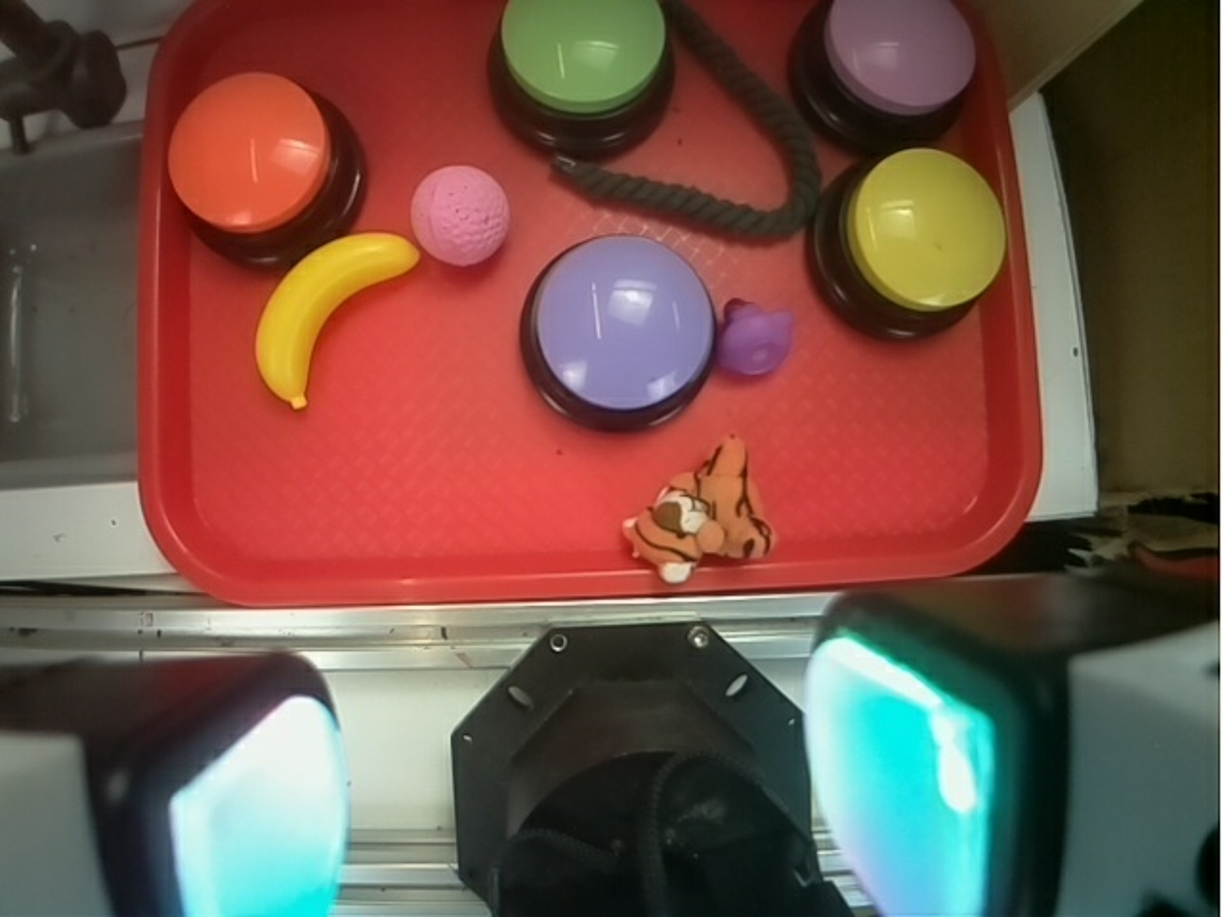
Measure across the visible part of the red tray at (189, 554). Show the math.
Actual span ~ 40.7 cm
Opposite edges: (140, 303), (1030, 303)
Apparent span = 1030 - 140 = 890 px
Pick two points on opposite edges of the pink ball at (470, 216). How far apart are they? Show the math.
Actual span ~ 4.2 cm
Opposite edges: (409, 216), (508, 216)
Apparent span = 508 - 409 = 99 px
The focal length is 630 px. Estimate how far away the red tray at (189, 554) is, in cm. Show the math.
Distance from the camera = focal length * actual span / apparent span = 630 * 40.7 / 890 = 28.8 cm
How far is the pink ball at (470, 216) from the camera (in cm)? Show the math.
Distance from the camera = focal length * actual span / apparent span = 630 * 4.2 / 99 = 26.7 cm
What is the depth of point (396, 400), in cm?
28.7
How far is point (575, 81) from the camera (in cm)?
26.0
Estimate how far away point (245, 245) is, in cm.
27.3
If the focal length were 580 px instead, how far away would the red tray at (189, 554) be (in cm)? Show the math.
Distance from the camera = focal length * actual span / apparent span = 580 * 40.7 / 890 = 26.5 cm
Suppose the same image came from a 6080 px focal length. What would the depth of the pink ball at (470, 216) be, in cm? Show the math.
Distance from the camera = focal length * actual span / apparent span = 6080 * 4.2 / 99 = 257.9 cm
